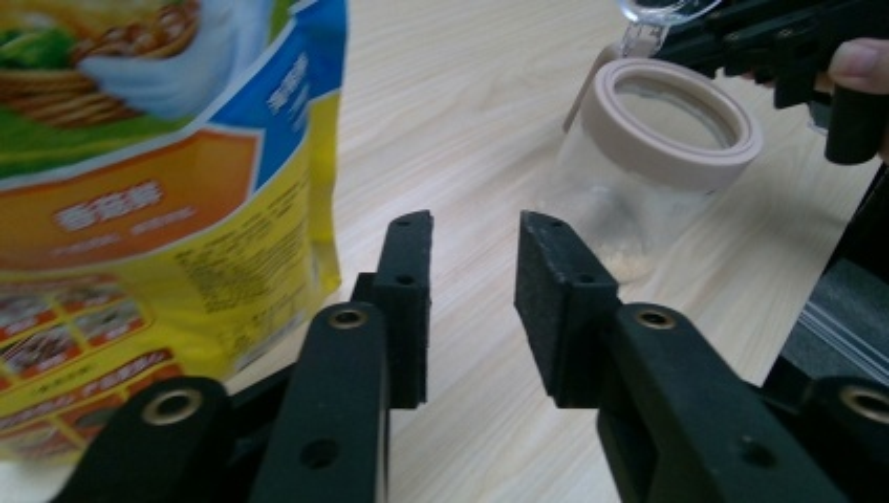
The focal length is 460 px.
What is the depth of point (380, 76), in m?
0.34
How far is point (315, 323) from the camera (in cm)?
7.3
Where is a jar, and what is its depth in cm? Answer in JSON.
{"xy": [661, 143], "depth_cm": 18.5}
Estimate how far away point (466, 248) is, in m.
0.25
